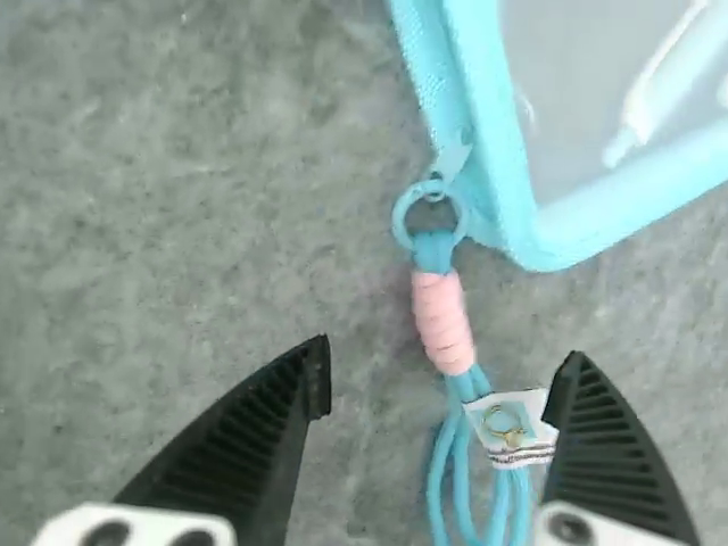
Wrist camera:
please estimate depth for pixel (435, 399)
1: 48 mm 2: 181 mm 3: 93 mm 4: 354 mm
2: 181 mm
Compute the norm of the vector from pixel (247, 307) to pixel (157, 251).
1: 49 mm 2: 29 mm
2: 29 mm
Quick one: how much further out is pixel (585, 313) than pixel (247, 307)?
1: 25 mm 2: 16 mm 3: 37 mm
3: 37 mm
